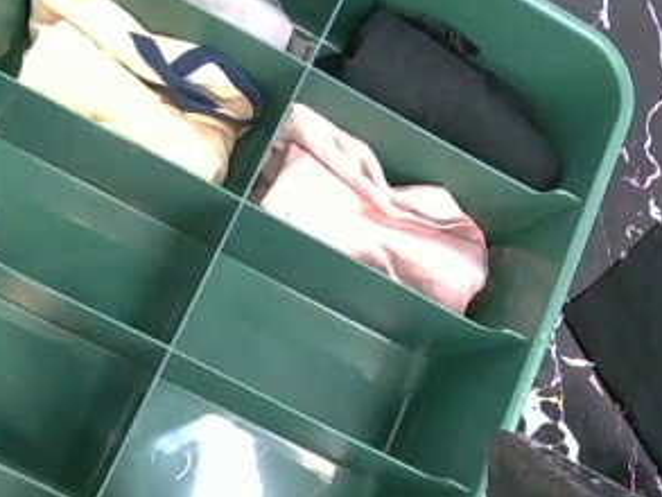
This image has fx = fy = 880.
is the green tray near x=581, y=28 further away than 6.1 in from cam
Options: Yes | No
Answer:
Yes
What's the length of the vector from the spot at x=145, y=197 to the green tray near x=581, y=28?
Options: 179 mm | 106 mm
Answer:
179 mm
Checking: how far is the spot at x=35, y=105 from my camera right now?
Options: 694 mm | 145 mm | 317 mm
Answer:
317 mm
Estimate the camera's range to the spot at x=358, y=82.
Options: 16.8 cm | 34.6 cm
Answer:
34.6 cm
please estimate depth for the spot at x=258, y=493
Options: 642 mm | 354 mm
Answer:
354 mm
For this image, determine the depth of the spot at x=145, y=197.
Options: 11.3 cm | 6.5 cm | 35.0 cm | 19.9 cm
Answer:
35.0 cm
